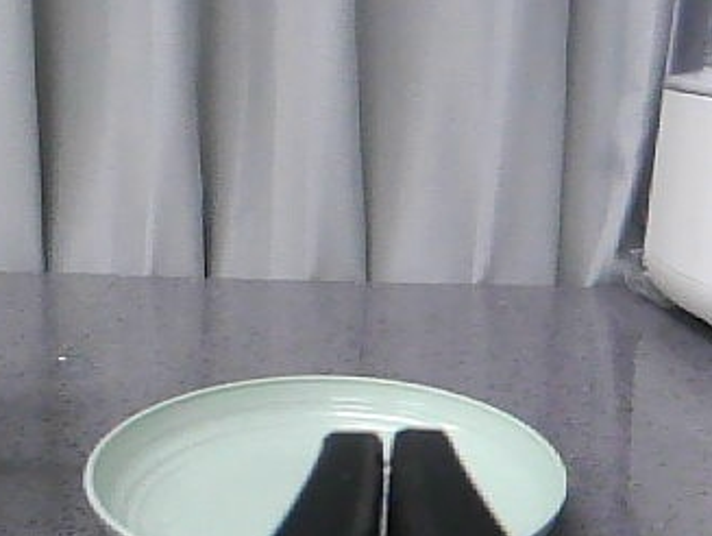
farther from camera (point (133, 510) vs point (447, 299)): Point (447, 299)
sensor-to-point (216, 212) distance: 33.6 inches
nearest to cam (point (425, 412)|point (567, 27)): Point (425, 412)
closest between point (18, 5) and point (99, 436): Point (99, 436)
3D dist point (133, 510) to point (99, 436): 4.3 inches
